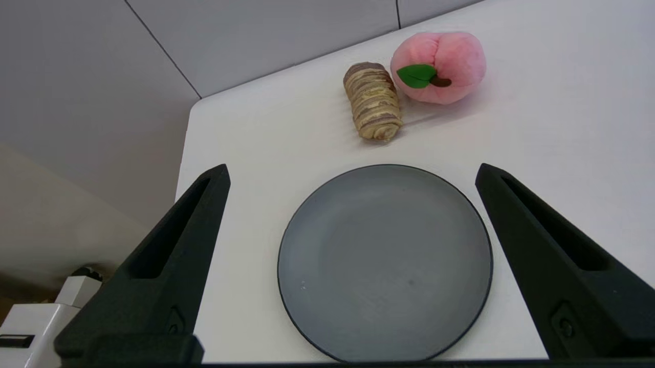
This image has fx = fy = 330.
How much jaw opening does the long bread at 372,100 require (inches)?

2.6 inches

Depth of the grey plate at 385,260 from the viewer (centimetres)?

35.7 centimetres

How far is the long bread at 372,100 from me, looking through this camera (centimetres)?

44.7 centimetres

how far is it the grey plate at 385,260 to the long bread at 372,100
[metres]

0.217 metres

